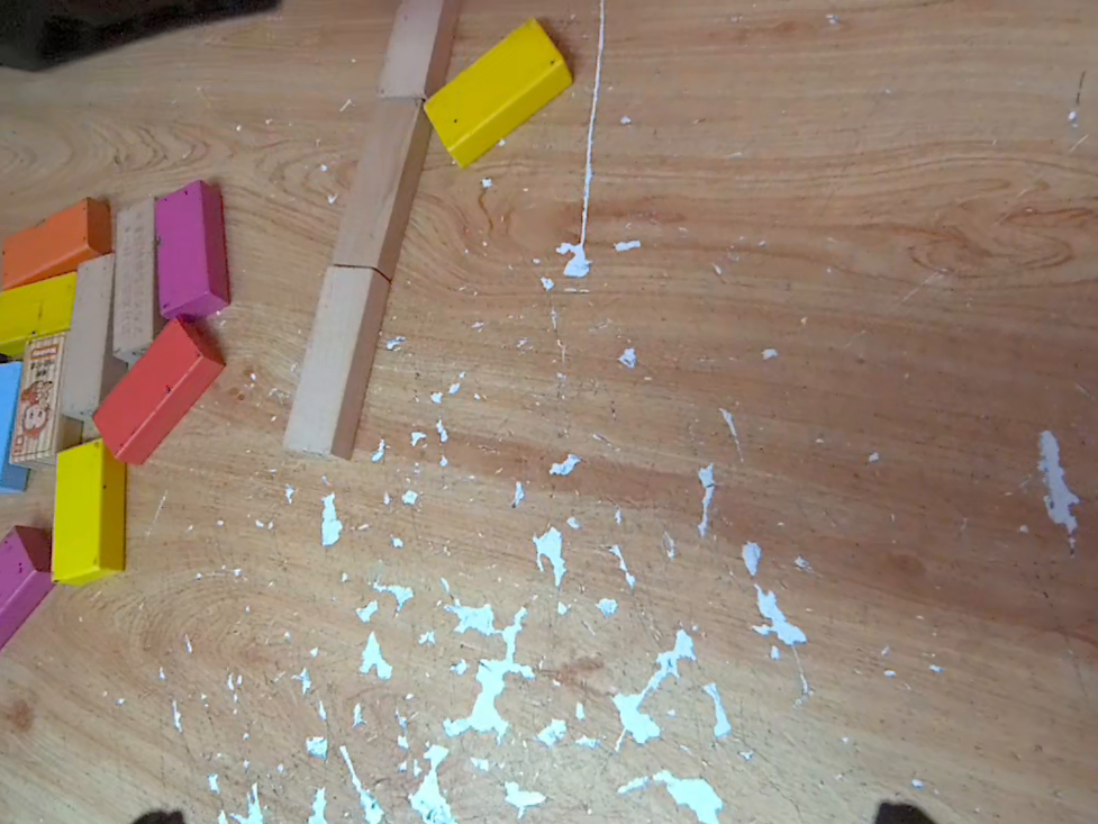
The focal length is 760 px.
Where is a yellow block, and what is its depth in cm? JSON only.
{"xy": [497, 91], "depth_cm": 32.0}
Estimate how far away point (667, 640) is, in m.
0.255
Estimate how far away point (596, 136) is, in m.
0.315
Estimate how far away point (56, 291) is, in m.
0.390
